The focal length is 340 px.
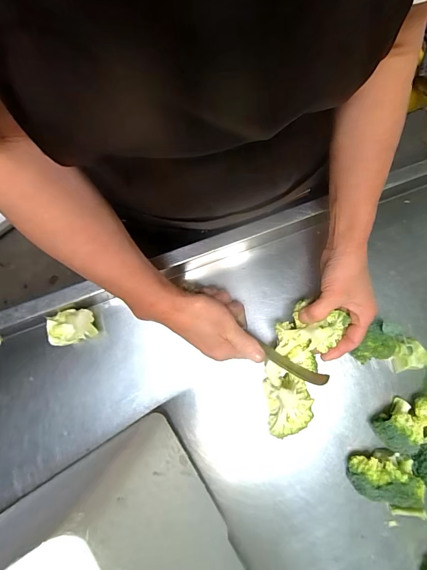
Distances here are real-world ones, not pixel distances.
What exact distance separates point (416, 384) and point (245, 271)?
10.57 inches

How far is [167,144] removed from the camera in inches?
9.12

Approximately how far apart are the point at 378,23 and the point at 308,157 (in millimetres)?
177

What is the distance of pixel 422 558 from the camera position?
1.371 feet

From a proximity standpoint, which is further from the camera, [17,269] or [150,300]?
[17,269]

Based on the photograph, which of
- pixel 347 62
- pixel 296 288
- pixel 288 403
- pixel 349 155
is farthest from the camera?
pixel 296 288

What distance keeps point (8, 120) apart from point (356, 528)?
54.4cm

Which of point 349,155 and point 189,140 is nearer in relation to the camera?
point 189,140

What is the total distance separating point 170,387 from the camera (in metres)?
0.470

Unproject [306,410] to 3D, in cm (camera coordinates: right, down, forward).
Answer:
(11.4, 14.7, 41.7)

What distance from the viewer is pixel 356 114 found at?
12.54 inches

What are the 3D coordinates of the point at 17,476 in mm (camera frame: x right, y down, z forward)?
(-229, 223, 467)

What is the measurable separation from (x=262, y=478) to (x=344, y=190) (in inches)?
14.12

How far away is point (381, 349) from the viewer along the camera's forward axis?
0.401m

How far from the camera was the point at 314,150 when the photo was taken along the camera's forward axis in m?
0.357

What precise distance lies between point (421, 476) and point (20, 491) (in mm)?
474

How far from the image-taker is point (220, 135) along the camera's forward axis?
231mm

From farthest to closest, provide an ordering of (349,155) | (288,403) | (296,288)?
(296,288), (288,403), (349,155)

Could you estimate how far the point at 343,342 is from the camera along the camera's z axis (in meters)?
0.391

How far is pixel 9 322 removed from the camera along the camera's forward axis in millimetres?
477

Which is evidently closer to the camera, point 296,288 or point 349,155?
point 349,155

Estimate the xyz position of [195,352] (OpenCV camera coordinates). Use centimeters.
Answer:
(-2.0, 8.7, 47.7)

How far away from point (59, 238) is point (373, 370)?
39.5 centimetres
